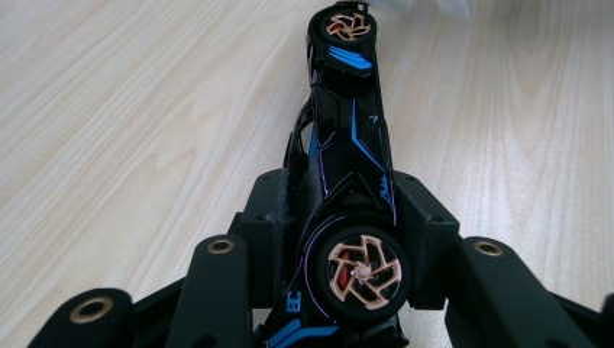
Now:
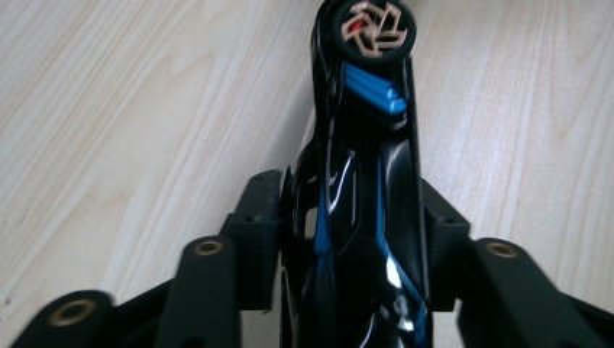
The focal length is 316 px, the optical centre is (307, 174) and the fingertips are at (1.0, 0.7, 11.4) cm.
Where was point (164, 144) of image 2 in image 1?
[140, 235]
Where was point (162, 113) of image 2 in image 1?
[142, 205]
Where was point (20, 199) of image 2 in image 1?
out of view
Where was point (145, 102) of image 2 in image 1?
[127, 194]
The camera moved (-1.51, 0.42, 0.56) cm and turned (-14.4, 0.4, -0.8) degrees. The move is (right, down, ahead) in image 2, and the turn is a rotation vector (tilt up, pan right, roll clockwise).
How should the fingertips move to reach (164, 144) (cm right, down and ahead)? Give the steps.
In image 1: (140, 235)
Lens distortion: small
Without the rotation = (140, 235) rotated by (14.4, -0.4, 0.8) degrees = (139, 153)
Disparity in x = 139 - 164 = -25 px
Pixels from centre = 139 - 307 = -168 px
Depth = (focal length * move right - pixels from centre * move ahead) / disparity = (316 * (-1.51) - (-168) * 0.56) / (-25) = (-477.16 - (-94.08)) / (-25) = -383.08 / (-25) = 15.3 cm
Right of the camera = (x - centre x) * depth / focal length = (164 - 307) * 15.3 / 316 = -6.9 cm
Down from the camera = (y - centre y) * depth / focal length = (144 - 174) * 15.3 / 316 = -1.5 cm
From the fingertips = (right, down, depth) - fingertips = (-6.9, -1.5, 15.3) - (1.0, 0.7, 11.4) = (-7.9, -2.2, 3.9) cm
Would closing now pinch that exact spot? no
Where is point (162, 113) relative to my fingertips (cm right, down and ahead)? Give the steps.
In image 1: (142, 205)
Lens distortion: small
Without the rotation = (142, 205) rotated by (14.4, -0.4, 0.8) degrees = (138, 123)
Disparity in x = 138 - 162 = -24 px
Pixels from centre = 138 - 307 = -169 px
Depth = (focal length * move right - pixels from centre * move ahead) / disparity = (316 * (-1.51) - (-169) * 0.56) / (-24) = (-477.16 - (-94.64)) / (-24) = -382.52 / (-24) = 15.9 cm
Right of the camera = (x - centre x) * depth / focal length = (162 - 307) * 15.9 / 316 = -7.3 cm
Down from the camera = (y - centre y) * depth / focal length = (113 - 174) * 15.9 / 316 = -3.1 cm
From the fingertips = (right, down, depth) - fingertips = (-7.3, -3.1, 15.9) - (1.0, 0.7, 11.4) = (-8.3, -3.8, 4.5) cm
Would closing now pinch that exact spot? no
